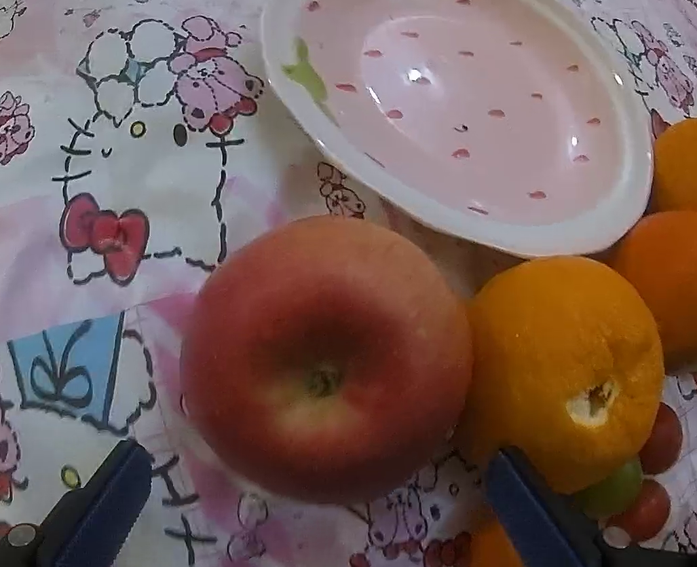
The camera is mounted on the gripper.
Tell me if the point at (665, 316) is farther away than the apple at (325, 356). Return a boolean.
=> True
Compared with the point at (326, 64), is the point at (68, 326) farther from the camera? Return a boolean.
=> False
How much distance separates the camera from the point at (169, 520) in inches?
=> Around 4.6 inches.
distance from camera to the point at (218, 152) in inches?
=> Around 6.1 inches.
